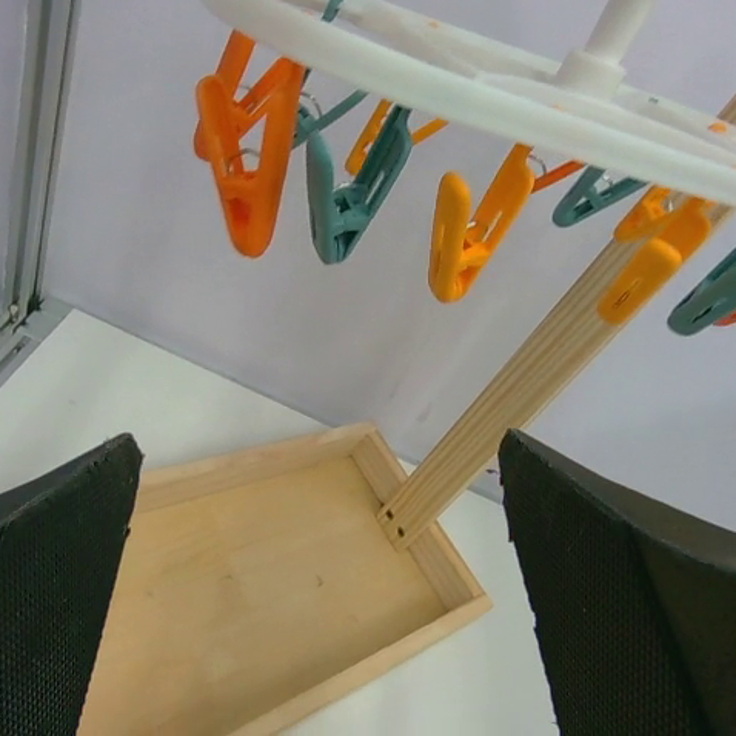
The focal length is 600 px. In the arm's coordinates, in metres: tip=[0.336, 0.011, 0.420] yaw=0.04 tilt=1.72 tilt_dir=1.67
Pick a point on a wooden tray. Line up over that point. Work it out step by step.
Wooden tray: at (267, 596)
Going straight down, the gripper lands: below the picture
Gap right in the picture ≈ 0.119 m
Gap up in the picture ≈ 0.178 m
Picture right, in the arm's axes = (cos(yaw), sin(yaw)) = (cos(0.04), sin(0.04)) = (0.999, 0.040)
Picture up, in the arm's axes = (-sin(yaw), cos(yaw)) = (-0.040, 0.999)
Move = gap right × picture right + gap up × picture up = 0.119 × (0.999, 0.040) + 0.178 × (-0.040, 0.999) = (0.112, 0.183) m
Goal = tip + move = (0.336, 0.011) + (0.112, 0.183) = (0.448, 0.194) m
Length of the move = √(0.112² + 0.183²) = 0.215 m
Lined up to begin with (within 0.02 m)? 0.215 ≥ 0.02, so no
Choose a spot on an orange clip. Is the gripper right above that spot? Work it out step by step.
Orange clip: at (248, 193)
Going straight down, the gripper lands: below the picture
Gap right in the picture ≈ -0.029 m
Gap up in the picture ≈ 0.088 m
Picture right, in the arm's axes = (cos(yaw), sin(yaw)) = (cos(0.04), sin(0.04)) = (0.999, 0.040)
Picture up, in the arm's axes = (-sin(yaw), cos(yaw)) = (-0.040, 0.999)
Move = gap right × picture right + gap up × picture up = -0.029 × (0.999, 0.040) + 0.088 × (-0.040, 0.999) = (-0.032, 0.087) m
Goal = tip + move = (0.336, 0.011) + (-0.032, 0.087) = (0.304, 0.098) m
Length of the move = √((-0.032)² + 0.087²) = 0.093 m
Lined up (within 0.02 m)? 0.093 ≥ 0.02, so no
